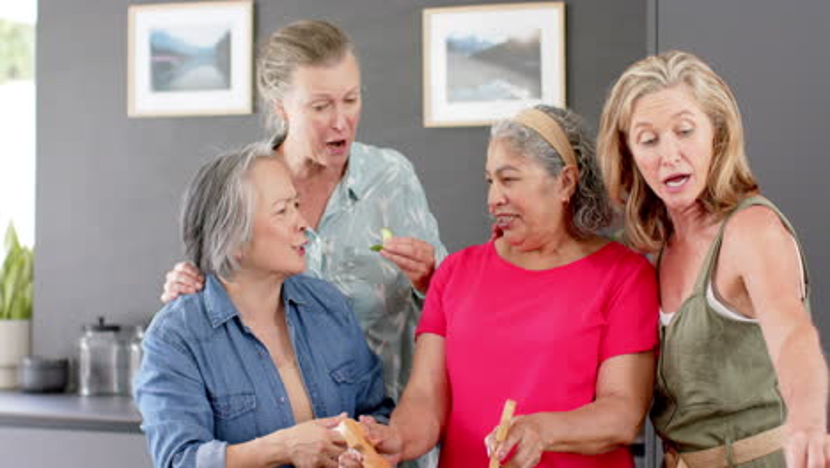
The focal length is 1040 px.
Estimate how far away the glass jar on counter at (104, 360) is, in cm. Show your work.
Endpoints: (102, 315), (101, 395)
Physical size ≈ 31.5 cm
Size in pixels = √((102 − 101)² + (395 − 315)²) = 80 px
Distance from the camera = focal length × physical size ÷ size in pixels = 1040 × 31.5 ÷ 80 = 409.5 cm
